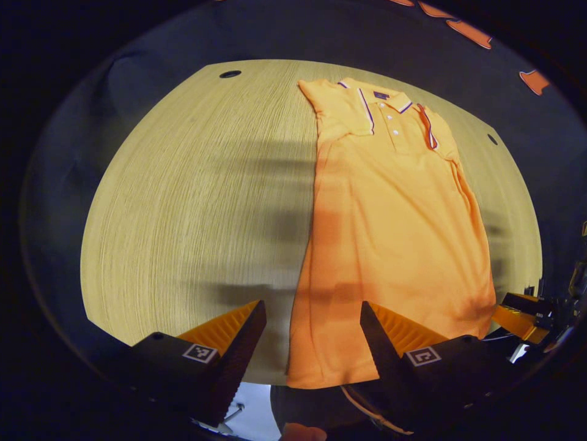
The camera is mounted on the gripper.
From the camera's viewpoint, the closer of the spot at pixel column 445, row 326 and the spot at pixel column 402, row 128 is the spot at pixel column 445, row 326.
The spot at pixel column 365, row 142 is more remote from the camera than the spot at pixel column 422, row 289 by 82 millimeters.
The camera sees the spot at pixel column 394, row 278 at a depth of 186 millimeters.
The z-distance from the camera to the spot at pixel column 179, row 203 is 212 millimeters.
